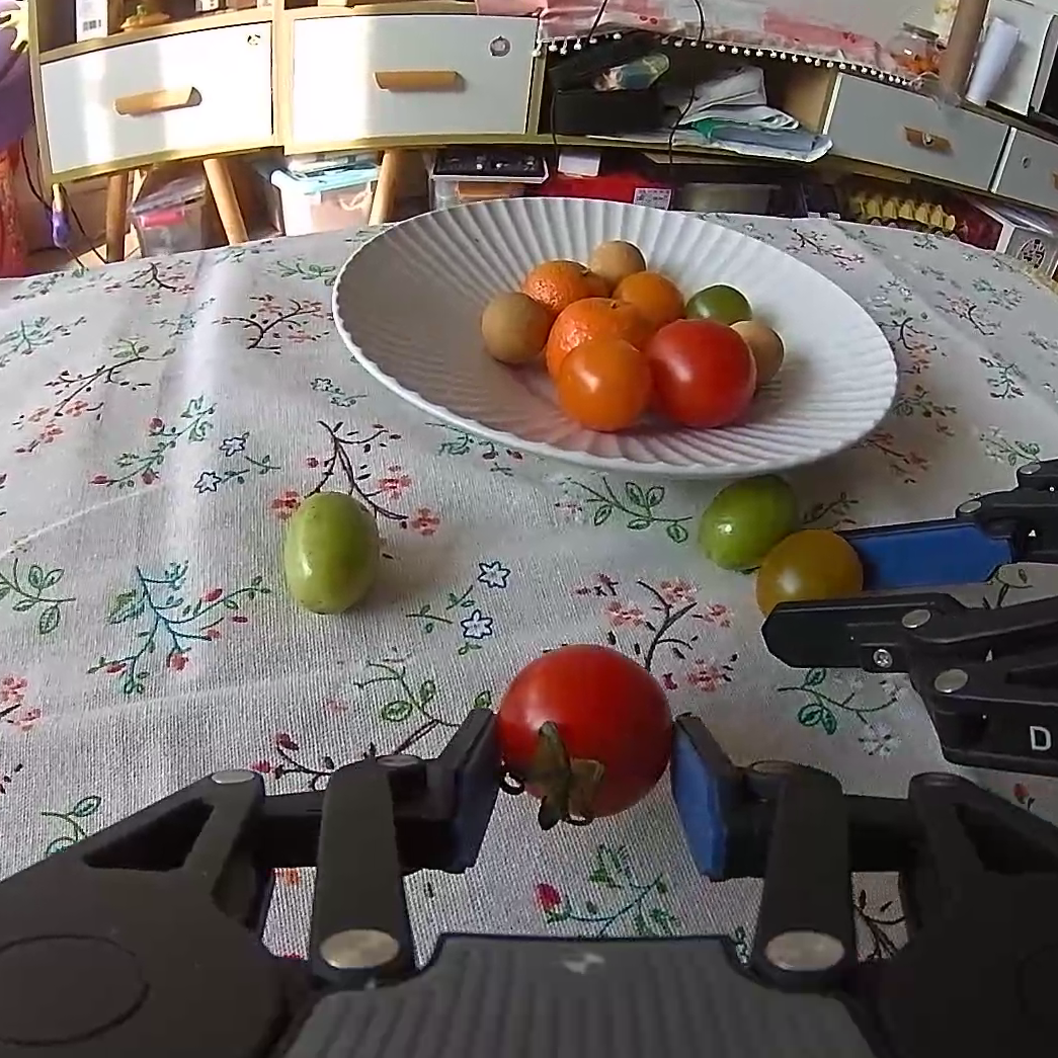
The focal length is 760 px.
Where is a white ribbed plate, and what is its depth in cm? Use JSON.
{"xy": [412, 292], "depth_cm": 27.0}
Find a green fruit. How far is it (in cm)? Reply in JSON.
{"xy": [333, 547], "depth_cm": 19.1}
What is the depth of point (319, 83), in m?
0.871
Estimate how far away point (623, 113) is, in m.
1.036
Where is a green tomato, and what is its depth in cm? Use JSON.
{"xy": [721, 301], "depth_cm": 28.2}
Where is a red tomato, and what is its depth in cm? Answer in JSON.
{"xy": [705, 374], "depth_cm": 23.1}
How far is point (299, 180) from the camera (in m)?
1.010
